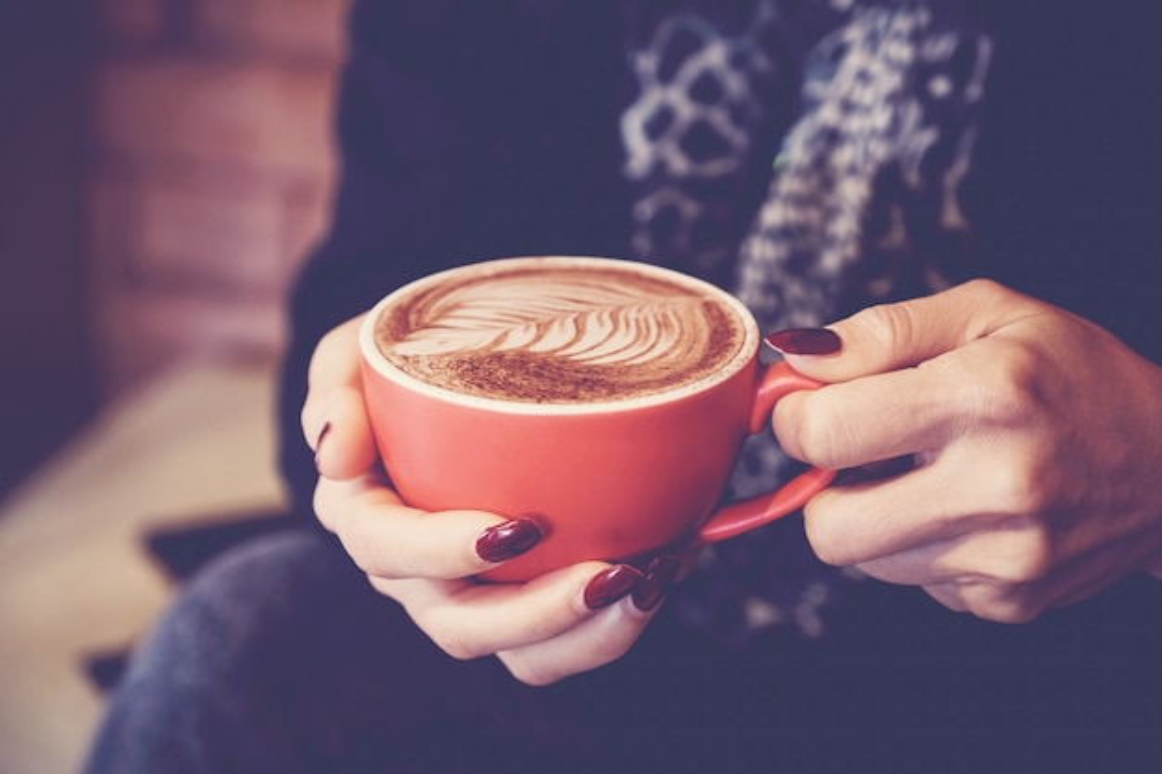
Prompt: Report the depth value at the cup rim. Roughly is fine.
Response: 362 mm

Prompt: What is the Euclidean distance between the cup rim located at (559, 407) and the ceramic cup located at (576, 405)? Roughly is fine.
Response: 4 mm

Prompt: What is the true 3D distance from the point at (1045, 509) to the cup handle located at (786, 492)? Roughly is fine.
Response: 68 mm

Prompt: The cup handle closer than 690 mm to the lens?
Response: yes

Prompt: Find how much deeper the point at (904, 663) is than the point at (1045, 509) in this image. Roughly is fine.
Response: 123 mm

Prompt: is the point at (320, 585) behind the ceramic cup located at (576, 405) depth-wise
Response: yes

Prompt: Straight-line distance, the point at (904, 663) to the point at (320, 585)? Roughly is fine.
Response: 213 mm

